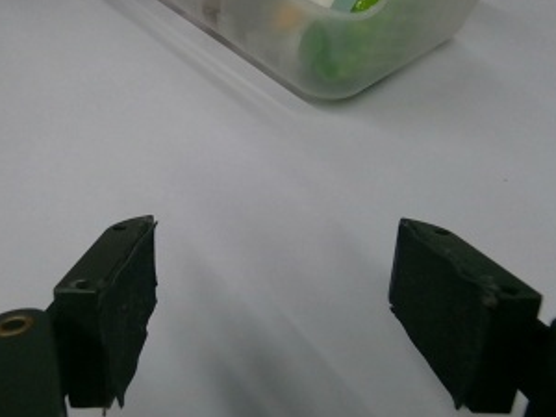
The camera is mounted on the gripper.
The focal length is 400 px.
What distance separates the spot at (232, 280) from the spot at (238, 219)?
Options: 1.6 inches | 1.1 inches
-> 1.1 inches
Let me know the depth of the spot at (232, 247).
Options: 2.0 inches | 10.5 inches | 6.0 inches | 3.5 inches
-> 6.0 inches
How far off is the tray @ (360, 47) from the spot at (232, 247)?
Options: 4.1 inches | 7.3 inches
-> 4.1 inches
